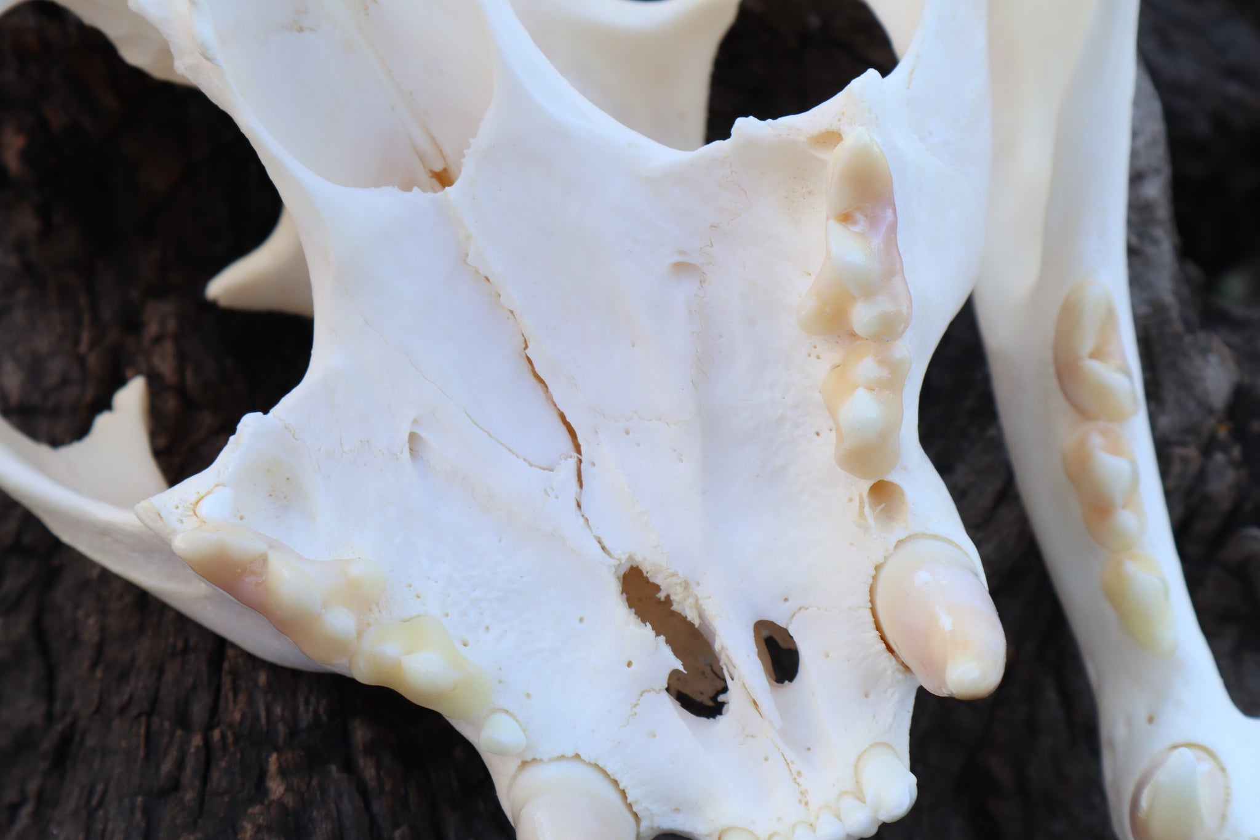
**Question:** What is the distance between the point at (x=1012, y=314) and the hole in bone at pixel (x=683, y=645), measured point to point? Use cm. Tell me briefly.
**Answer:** roughly 7.3 centimetres

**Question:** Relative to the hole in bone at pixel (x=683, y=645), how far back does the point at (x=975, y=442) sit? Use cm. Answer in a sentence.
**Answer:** The gap is 6.8 centimetres.

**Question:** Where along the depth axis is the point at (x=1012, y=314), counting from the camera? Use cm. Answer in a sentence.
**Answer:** Its depth is about 19.2 centimetres.

